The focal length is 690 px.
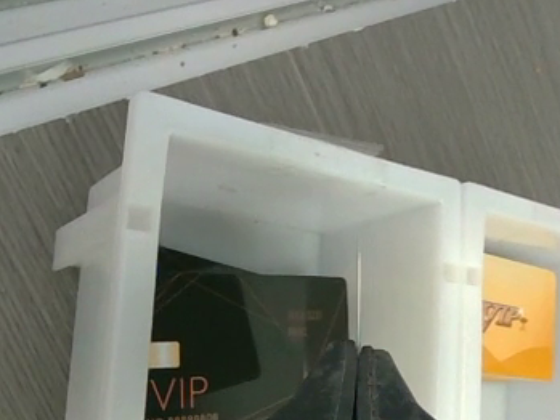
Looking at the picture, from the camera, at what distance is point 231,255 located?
0.28 m

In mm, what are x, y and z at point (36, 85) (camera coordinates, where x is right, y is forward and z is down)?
(-85, 264, -43)

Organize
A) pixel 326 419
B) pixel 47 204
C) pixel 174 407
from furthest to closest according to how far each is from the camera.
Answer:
1. pixel 47 204
2. pixel 174 407
3. pixel 326 419

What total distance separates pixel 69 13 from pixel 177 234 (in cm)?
9.2

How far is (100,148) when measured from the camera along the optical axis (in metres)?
0.27

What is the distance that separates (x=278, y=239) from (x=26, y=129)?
0.10 m

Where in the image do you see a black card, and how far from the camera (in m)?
[231, 359], 0.241 m

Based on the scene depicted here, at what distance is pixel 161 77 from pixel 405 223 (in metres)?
0.11

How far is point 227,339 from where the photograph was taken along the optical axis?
0.24m

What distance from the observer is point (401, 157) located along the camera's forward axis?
338 mm

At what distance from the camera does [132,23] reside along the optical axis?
29.2 cm

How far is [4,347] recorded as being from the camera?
9.30 inches

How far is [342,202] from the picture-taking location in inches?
9.82

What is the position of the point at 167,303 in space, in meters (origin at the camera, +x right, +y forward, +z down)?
(-0.036, 0.234, 0.032)

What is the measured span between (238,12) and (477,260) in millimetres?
153

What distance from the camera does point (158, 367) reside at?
227mm

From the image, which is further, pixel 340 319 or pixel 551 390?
pixel 551 390

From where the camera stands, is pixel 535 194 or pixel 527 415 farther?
pixel 535 194
